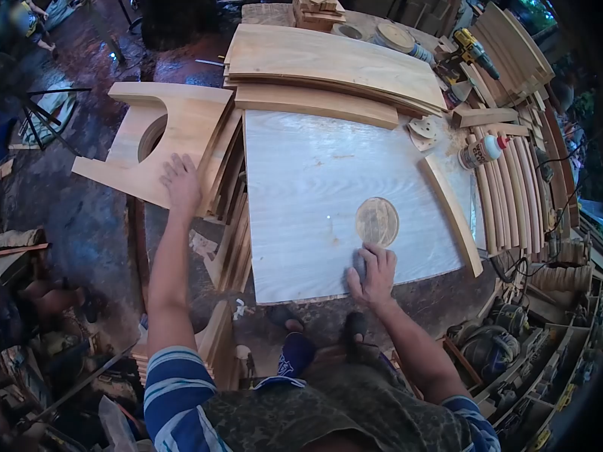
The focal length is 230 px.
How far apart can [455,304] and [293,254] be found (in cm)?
170.5

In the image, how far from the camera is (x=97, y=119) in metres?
1.217

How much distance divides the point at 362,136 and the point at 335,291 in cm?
37.3

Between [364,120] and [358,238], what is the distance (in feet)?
0.947

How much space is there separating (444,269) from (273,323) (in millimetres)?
945

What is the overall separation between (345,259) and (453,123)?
58.3cm

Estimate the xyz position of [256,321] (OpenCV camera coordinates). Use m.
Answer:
(-0.246, 0.547, 1.232)

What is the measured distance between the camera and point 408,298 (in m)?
1.367

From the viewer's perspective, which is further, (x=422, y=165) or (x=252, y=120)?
(x=422, y=165)

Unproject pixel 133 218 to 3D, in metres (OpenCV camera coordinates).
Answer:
(-1.110, -0.047, 1.255)

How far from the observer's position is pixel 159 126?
2.287 feet

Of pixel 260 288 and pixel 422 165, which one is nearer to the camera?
pixel 260 288

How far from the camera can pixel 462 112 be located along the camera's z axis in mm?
559

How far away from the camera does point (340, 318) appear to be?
127.0 centimetres

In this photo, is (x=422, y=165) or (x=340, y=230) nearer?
(x=340, y=230)

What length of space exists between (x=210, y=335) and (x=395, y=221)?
0.853 metres

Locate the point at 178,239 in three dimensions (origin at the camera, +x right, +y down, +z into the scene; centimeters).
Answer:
(-23.3, 2.6, 40.0)

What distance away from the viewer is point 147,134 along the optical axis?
0.667m

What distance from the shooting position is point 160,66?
4.313 ft

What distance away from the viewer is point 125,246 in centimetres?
112.6

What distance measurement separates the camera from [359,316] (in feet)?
3.895
